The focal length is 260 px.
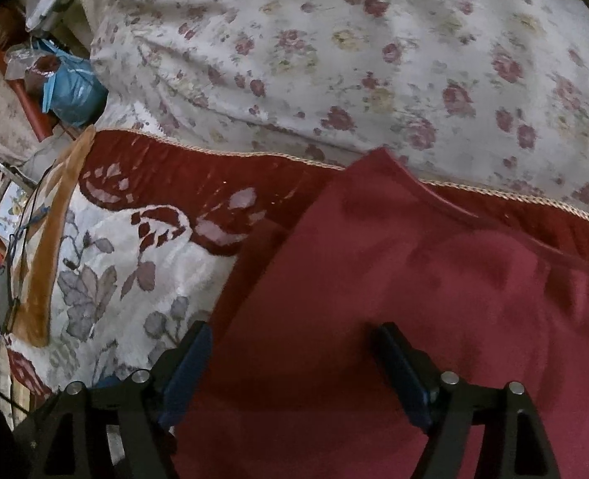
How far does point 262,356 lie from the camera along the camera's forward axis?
11.4 centimetres

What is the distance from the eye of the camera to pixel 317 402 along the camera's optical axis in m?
0.10

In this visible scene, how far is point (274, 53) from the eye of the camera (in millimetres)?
212

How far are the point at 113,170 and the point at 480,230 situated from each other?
1.441 feet

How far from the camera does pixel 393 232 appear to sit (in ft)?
0.46

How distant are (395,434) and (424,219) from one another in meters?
0.12

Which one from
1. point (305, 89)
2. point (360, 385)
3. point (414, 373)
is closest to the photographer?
point (414, 373)

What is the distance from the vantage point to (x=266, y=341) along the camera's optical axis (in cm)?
11.8

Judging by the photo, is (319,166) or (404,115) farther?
(319,166)

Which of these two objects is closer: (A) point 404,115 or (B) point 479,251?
(B) point 479,251

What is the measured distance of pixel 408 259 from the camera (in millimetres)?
133

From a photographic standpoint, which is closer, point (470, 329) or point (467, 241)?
point (470, 329)

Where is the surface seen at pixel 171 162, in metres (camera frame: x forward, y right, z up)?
(0.329, -0.178, 0.114)

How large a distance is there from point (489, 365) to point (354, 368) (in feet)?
0.25

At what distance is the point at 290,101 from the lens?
23.3 centimetres

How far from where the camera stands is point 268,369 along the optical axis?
4.38 inches

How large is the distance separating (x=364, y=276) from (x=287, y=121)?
0.19 metres

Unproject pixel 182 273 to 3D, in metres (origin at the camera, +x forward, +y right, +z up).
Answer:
(0.209, -0.099, -0.029)

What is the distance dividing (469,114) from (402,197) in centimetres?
11.1

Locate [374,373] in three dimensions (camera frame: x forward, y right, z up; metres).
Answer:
(0.103, 0.038, -0.062)

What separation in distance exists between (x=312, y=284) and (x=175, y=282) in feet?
0.46

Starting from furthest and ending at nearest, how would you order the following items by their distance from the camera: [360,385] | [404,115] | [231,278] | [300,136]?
[300,136]
[404,115]
[231,278]
[360,385]

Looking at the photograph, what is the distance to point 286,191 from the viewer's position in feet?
0.82
